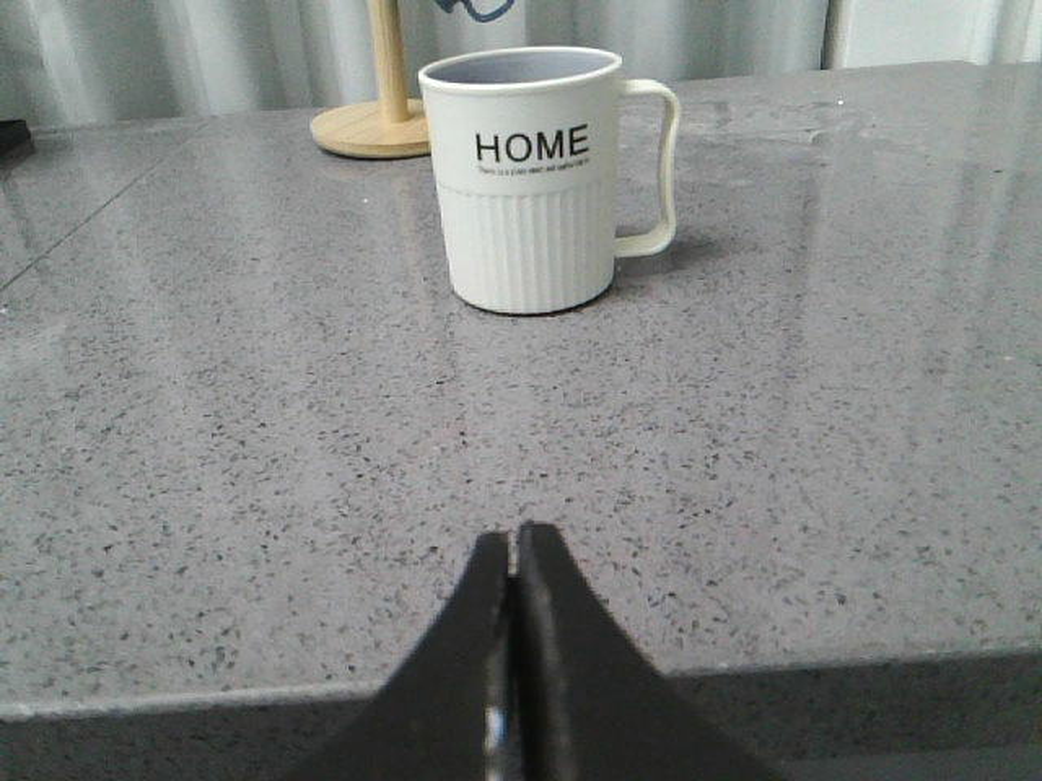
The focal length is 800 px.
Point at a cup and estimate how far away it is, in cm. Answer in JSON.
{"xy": [523, 121], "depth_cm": 29.9}
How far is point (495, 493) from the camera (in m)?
0.245
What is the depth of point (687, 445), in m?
0.260
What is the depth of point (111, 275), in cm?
41.2
